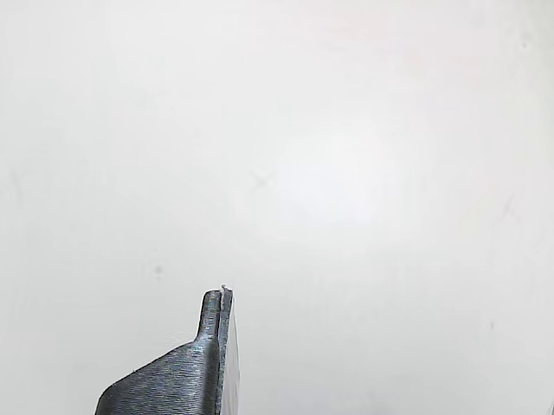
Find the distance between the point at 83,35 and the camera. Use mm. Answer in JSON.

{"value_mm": 258}

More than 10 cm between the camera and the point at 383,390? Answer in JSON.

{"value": true}

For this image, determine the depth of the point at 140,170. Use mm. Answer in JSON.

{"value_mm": 235}

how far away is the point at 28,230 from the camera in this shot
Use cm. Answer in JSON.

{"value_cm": 21.9}

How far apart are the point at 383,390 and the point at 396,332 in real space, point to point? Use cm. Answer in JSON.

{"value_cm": 2.3}

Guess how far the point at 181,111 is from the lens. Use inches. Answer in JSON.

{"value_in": 9.7}

